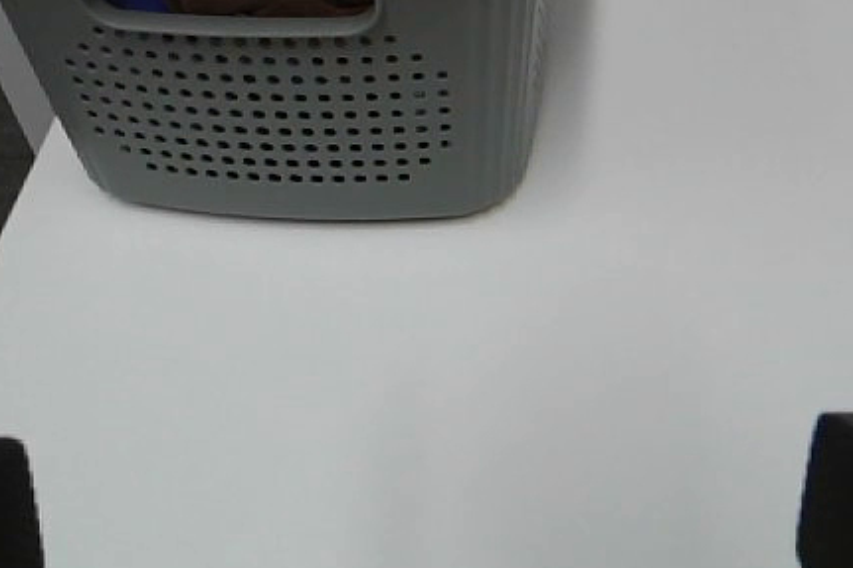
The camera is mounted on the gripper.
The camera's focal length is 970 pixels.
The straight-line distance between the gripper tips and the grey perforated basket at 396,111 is thirty-two centimetres.
